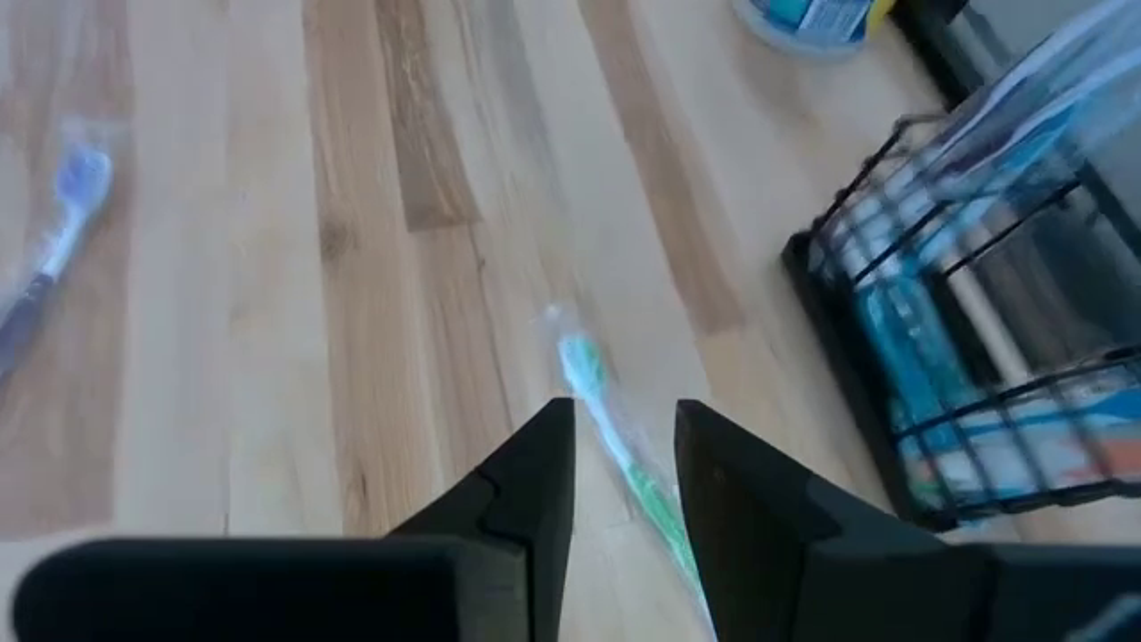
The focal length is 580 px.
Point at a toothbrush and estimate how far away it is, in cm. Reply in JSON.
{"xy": [84, 172], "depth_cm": 27.3}
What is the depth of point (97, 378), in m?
0.252
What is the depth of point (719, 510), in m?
0.081
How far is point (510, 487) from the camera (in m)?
0.069
